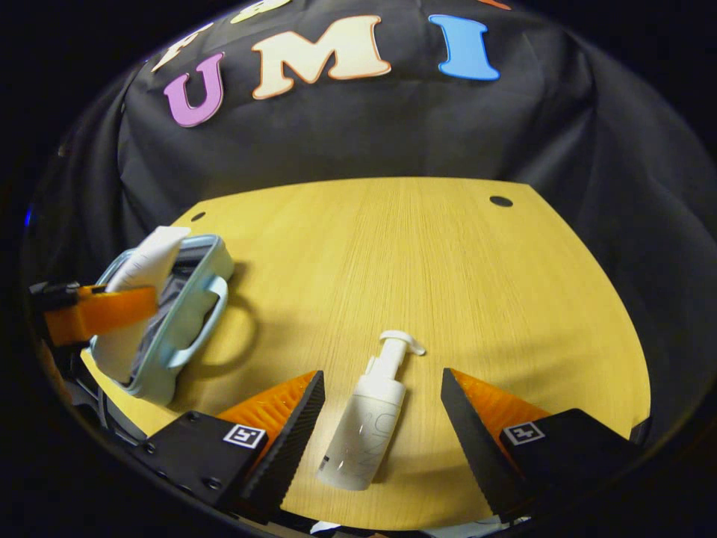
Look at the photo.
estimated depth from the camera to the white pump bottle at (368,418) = 6in
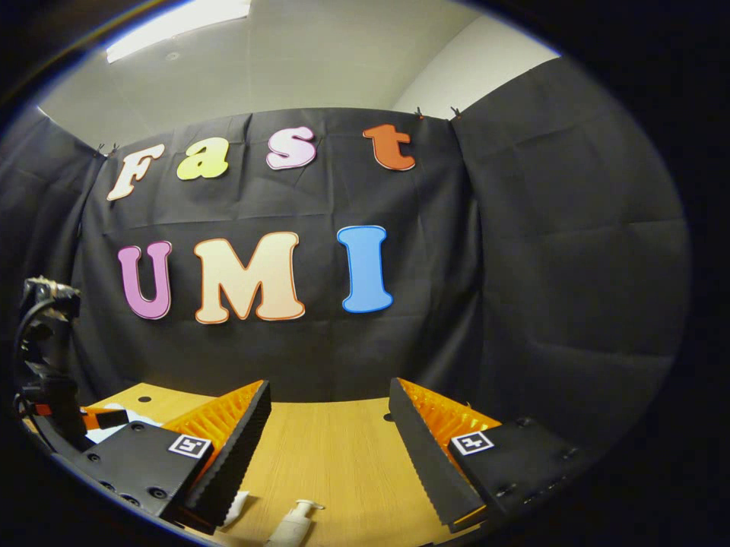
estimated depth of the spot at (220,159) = 31in
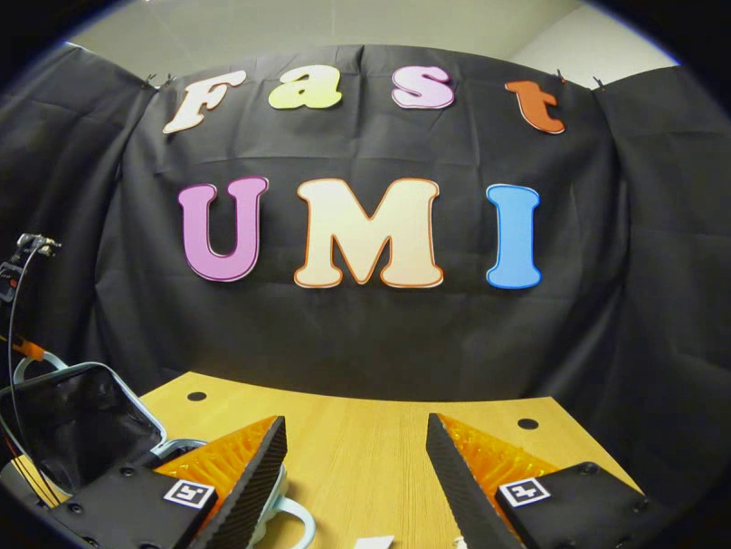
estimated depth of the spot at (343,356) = 30in
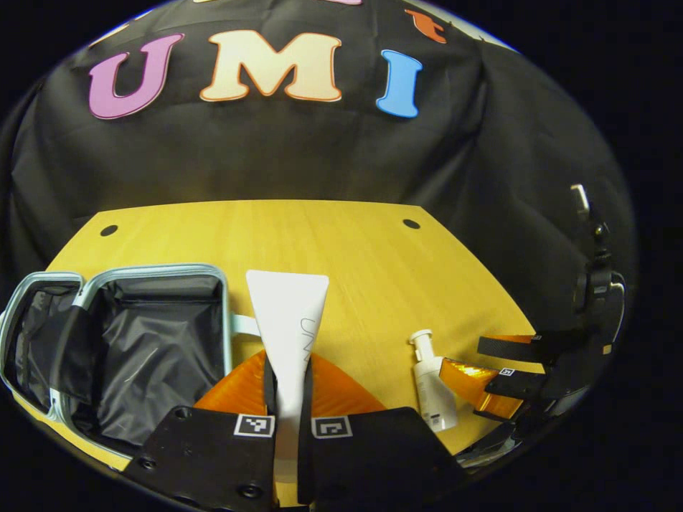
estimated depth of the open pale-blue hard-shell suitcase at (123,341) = 7in
